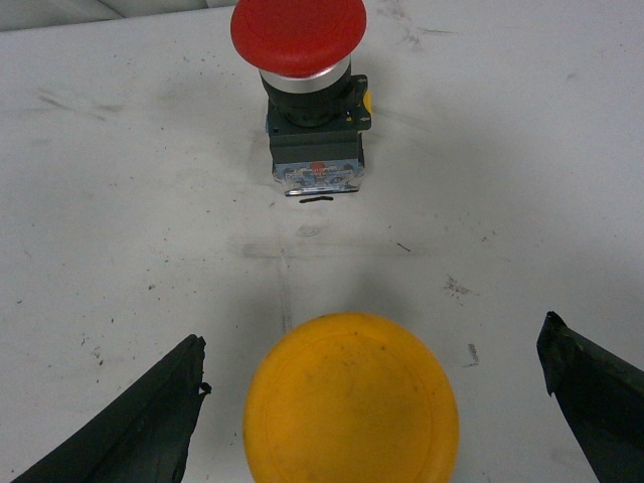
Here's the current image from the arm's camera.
> Along the approach direction, how far must the gripper still advance to reach the red-capped button at (298, 31)?
~4.7 cm
> What side-to-side motion aligns the claw with the yellow button at (351, 397)?
left 0.3 cm
> Is the red-capped button at (298, 31) sitting left or right of the fingertips?
left
> What's the vertical misalignment between the gripper heading and the red-capped button at (298, 31), seen in the wrist cam?
up 6.6 cm
